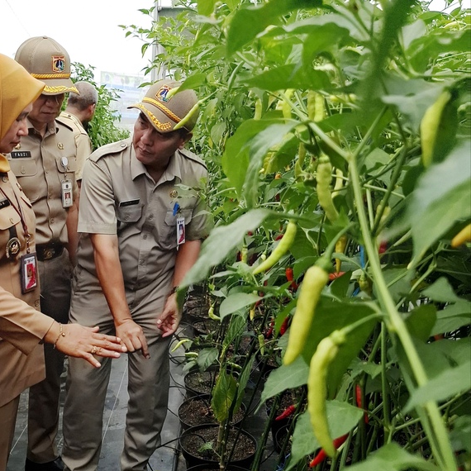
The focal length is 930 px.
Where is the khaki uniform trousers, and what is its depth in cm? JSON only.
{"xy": [52, 358], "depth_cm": 364.8}
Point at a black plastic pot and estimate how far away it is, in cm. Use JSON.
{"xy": [211, 436], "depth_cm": 366.9}
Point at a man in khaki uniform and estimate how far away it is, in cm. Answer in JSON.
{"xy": [52, 231], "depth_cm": 356.0}
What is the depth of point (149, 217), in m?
3.398
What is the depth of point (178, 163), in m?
3.439
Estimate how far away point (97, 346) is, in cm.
272.9
